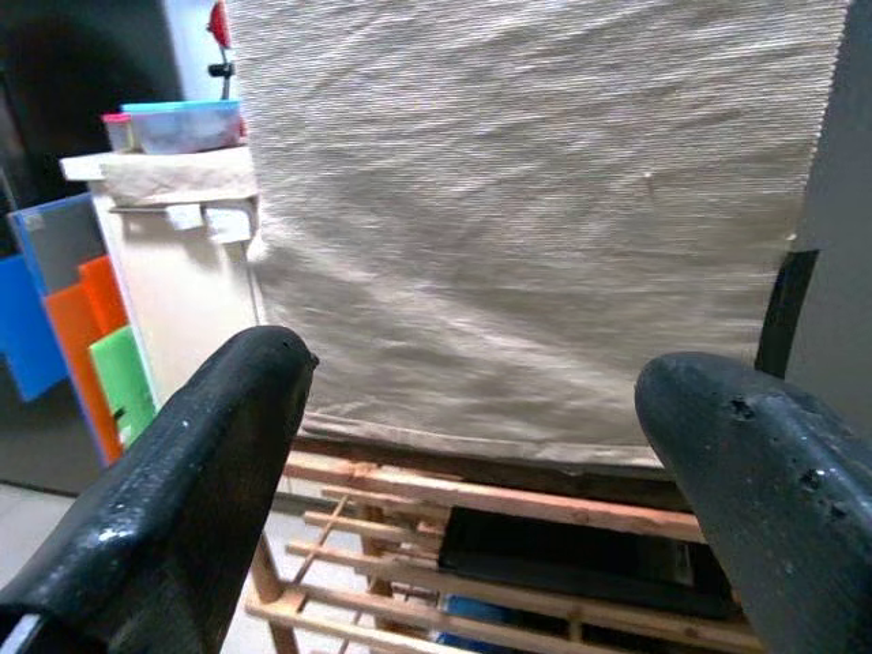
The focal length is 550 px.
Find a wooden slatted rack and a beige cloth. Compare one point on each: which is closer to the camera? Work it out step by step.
Wooden slatted rack: at (491, 497), depth ≈ 33.9 cm
Beige cloth: at (545, 218), depth ≈ 27.2 cm
Depths: 27.2 < 33.9
Closer to the camera: beige cloth
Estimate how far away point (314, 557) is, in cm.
53.8
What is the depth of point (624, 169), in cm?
25.3
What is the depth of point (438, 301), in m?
0.308
